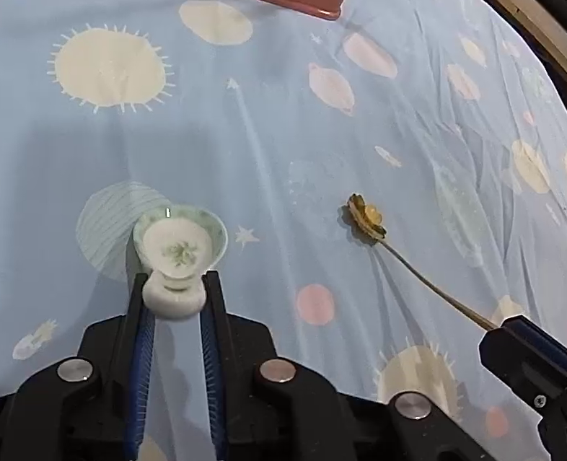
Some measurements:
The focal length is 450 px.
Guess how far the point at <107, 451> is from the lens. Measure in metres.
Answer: About 0.065 m
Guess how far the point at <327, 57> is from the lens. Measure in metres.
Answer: About 0.293 m
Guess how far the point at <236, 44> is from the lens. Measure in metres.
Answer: About 0.260 m
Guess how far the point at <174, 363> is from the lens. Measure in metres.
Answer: About 0.162 m
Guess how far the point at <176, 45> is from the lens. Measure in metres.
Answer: About 0.239 m
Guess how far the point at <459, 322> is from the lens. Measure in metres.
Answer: About 0.237 m
